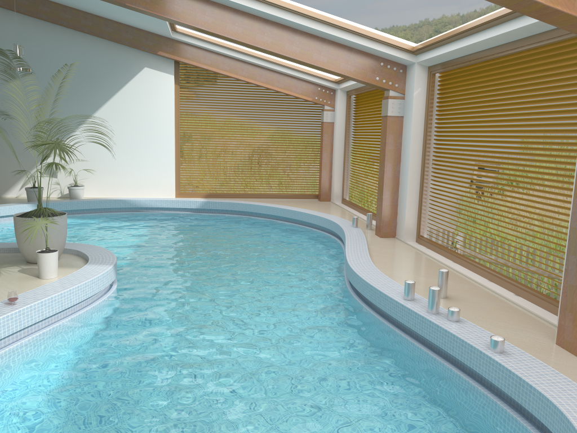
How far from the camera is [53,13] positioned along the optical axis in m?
12.2

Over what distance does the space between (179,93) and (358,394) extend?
1106 centimetres

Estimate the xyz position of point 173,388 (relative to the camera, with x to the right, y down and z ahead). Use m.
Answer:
(-0.93, 1.40, 4.07)

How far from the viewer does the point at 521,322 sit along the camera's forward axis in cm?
507

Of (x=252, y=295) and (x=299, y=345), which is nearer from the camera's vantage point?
(x=299, y=345)

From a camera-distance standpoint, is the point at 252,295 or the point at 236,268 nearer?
the point at 252,295

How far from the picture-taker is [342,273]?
7.63 meters

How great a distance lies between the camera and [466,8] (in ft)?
52.9

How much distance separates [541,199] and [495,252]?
89.7 inches

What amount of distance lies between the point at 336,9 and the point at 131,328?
1640cm

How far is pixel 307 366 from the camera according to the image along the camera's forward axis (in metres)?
4.53

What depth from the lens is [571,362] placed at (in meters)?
4.16

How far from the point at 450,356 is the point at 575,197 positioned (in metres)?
1.81

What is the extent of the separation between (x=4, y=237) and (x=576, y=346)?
9407 millimetres

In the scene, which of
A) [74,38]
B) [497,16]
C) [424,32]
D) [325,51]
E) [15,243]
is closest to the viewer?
[497,16]

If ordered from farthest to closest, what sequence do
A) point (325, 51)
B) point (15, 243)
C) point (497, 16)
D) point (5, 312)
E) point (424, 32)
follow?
point (424, 32)
point (325, 51)
point (15, 243)
point (497, 16)
point (5, 312)

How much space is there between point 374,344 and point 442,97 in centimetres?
498

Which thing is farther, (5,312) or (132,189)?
(132,189)

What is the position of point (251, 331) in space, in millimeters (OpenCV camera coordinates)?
(-396, 1218, 5281)

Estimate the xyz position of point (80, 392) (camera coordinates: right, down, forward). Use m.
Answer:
(-1.65, 1.39, 3.97)

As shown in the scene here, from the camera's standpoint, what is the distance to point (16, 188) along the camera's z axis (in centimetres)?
1299

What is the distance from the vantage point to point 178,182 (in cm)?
1379

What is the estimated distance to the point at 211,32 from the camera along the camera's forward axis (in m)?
8.17
